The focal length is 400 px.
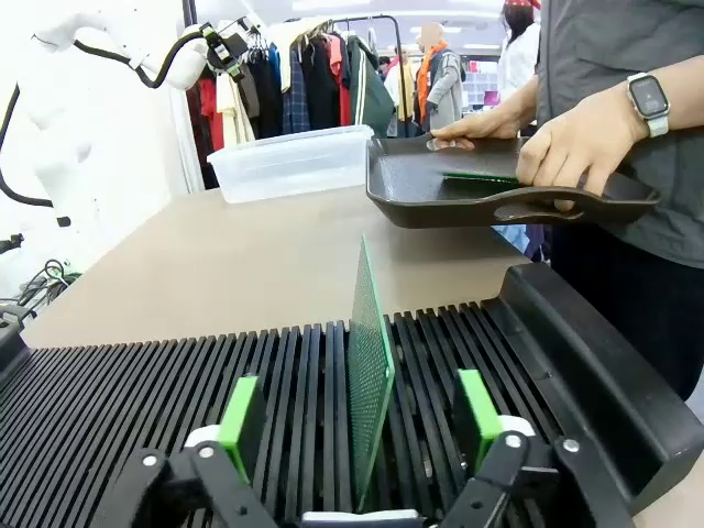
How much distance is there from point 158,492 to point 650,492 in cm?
18.6

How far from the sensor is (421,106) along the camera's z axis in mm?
3294

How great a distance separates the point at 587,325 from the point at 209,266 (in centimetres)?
39.7

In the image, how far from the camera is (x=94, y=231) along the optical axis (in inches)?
32.15

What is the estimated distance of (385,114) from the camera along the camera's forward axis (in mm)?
1851

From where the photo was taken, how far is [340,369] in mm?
233

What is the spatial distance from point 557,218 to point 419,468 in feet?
0.882

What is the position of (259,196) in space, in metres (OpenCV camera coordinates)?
(-0.184, -0.150, 0.756)

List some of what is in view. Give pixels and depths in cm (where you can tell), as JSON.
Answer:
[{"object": "rack", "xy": [144, 396], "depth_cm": 21.9}, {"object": "PCB", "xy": [373, 358]}]

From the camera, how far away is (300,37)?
169.6 cm

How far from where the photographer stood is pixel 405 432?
7.12 inches

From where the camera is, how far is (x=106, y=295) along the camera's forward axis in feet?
1.343

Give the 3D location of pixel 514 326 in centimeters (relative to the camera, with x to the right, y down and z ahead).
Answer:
(10.7, 3.5, 24.6)

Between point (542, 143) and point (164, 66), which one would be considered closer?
point (542, 143)

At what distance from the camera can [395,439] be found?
0.581ft

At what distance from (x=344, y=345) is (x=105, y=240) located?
0.862 m

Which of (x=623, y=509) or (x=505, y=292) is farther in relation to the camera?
(x=505, y=292)

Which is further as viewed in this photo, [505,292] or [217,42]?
[217,42]
